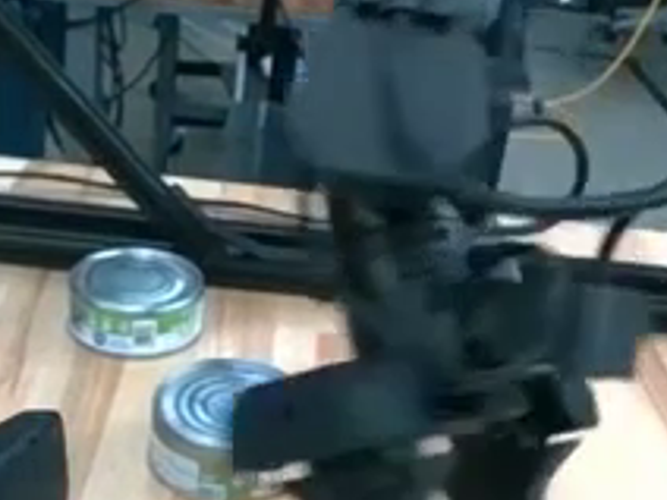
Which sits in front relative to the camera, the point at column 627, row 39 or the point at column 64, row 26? point at column 64, row 26
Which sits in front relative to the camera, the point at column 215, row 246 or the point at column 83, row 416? point at column 83, row 416
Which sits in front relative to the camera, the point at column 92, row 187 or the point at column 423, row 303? point at column 423, row 303
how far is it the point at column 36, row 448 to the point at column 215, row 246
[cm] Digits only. 62.0
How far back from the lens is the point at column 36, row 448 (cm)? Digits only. 9.4
